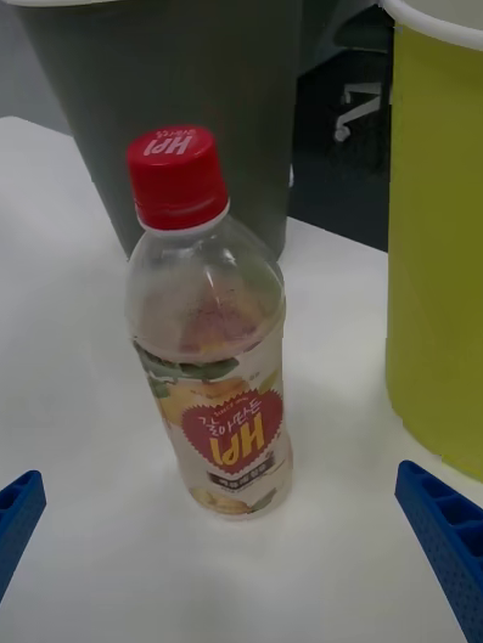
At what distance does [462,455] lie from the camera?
269 mm

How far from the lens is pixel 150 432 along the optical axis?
0.33 meters

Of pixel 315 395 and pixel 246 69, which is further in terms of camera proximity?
pixel 315 395

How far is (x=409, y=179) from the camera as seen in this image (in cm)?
20.8

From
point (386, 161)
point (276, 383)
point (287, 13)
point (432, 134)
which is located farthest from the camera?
point (386, 161)

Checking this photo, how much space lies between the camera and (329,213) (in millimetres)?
1827

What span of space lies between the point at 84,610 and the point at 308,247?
0.35 m

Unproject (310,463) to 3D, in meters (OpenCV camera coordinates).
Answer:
(0.043, 0.089, 0.296)

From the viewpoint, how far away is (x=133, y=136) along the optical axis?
317 mm

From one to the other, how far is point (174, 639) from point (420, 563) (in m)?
0.13

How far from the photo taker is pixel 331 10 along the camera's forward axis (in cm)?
248.6

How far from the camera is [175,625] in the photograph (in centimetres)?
23.6

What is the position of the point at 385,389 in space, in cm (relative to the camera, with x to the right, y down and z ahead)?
(9.9, 4.7, 33.2)

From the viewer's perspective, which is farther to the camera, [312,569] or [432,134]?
[312,569]

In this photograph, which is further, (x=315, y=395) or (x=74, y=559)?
(x=315, y=395)

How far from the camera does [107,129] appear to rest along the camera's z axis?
319 mm

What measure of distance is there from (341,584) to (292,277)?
25.6cm

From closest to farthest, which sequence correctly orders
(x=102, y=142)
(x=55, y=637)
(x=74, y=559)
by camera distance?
(x=55, y=637)
(x=74, y=559)
(x=102, y=142)

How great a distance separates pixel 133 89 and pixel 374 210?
64.46 inches

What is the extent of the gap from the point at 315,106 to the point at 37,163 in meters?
2.23

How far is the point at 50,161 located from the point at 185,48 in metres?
0.46

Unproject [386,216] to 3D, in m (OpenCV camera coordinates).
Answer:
(0.523, -0.378, 1.772)

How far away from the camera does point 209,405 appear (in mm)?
195
